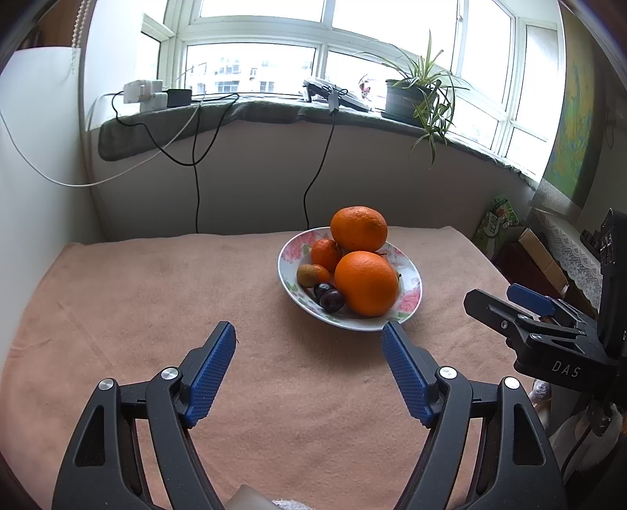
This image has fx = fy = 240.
<question>between the point at (241, 351) and the point at (466, 184) which is further from camera
Reply in plain English.</question>
<answer>Of the pair the point at (241, 351) and the point at (466, 184), the one farther out is the point at (466, 184).</answer>
<question>Give the depth of the point at (419, 214) relative to the camera. Roughly is fine. Reply in plain English.</question>
<answer>Looking through the camera, the point at (419, 214) is about 630 mm away.</answer>
<question>depth from camera for the point at (444, 232)
Roughly is fine. Reply in plain English.</question>
<answer>The distance from the camera to the point at (444, 232) is 468 mm.</answer>
<question>camera to the point at (491, 237) distance pls
Roughly is fine. Reply in plain English.</question>
<answer>The picture puts the point at (491, 237) at a depth of 695 mm.</answer>
<question>How far is the point at (151, 306) from me, looking through this camera? Roughly is fine. Reply in plain English.</question>
<answer>Looking through the camera, the point at (151, 306) is about 236 mm away.</answer>
<question>distance between the point at (491, 237) and the point at (241, 351)? Roughly is fine. Reply in plain English.</question>
<answer>In the real scene, the point at (491, 237) and the point at (241, 351) are separated by 892 mm, point to point.</answer>
